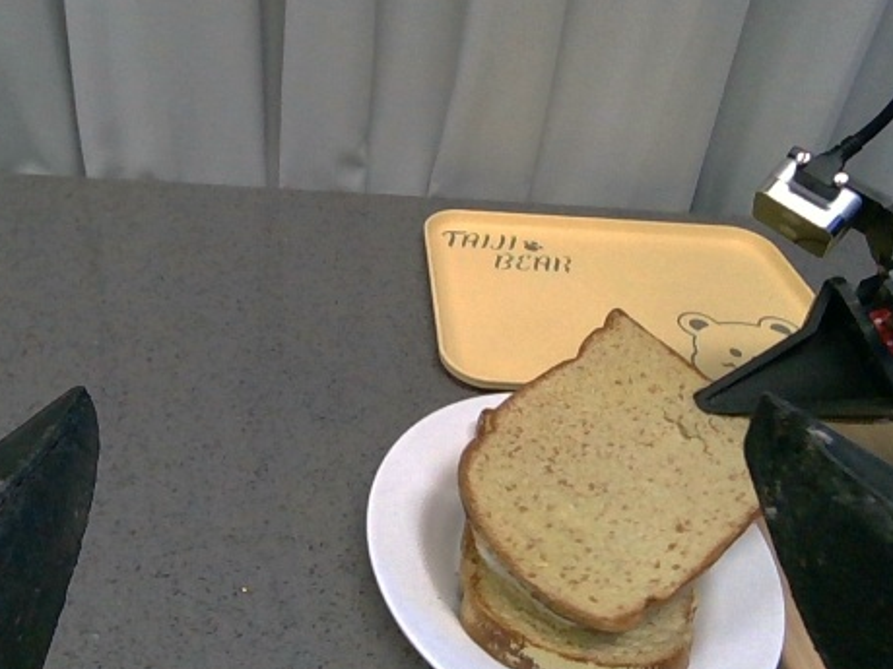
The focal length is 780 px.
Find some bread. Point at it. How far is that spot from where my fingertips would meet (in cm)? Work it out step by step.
Where the fingertips would meet: at (423, 415), depth ≈ 10.2 cm
Bread: at (606, 491), depth ≈ 35.4 cm
Ahead = object depth - fingertip depth = 35.4 - 10.2 = 25.2 cm
Right of the fingertips ≈ 11.0 cm
Down from the fingertips ≈ 8.1 cm
Straight-line distance = √(ahead² + right² + down²) = √(25.2² + 11.0² + 8.1²) = 28.7 cm
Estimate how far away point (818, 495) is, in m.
0.086
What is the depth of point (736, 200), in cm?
75.4
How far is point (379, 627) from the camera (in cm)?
36.8
